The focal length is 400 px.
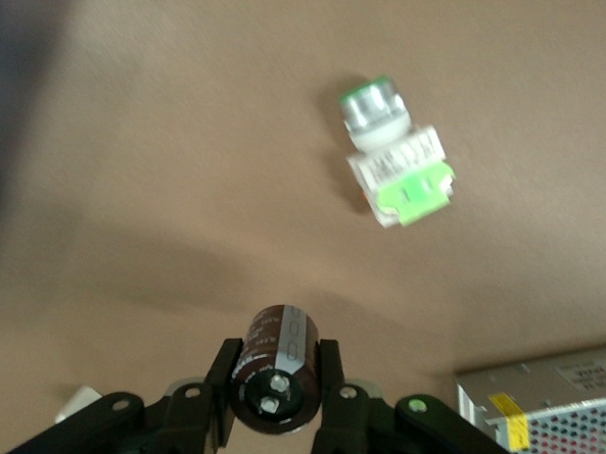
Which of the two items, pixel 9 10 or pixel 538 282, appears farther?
pixel 538 282

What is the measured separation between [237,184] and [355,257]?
2.85 inches

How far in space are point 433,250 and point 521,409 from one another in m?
0.09

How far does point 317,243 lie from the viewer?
0.21 meters

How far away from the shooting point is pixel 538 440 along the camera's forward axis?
0.21 m

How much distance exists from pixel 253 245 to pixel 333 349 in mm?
75

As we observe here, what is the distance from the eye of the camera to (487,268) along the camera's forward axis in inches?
8.61

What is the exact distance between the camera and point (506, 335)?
0.23 meters

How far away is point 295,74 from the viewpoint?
184mm

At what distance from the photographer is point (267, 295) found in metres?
0.21

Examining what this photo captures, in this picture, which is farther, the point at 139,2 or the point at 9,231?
the point at 9,231

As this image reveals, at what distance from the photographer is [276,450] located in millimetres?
239

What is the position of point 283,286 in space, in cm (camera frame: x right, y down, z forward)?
(-1.0, 3.2, 21.3)

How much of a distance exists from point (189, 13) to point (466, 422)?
0.616 ft

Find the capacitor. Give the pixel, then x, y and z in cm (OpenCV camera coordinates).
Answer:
[277, 371], at (-0.8, 4.7, 12.7)

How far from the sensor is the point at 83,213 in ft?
0.64

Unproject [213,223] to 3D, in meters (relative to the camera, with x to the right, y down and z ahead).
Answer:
(-0.045, -0.002, 0.201)

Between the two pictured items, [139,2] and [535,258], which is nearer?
[139,2]
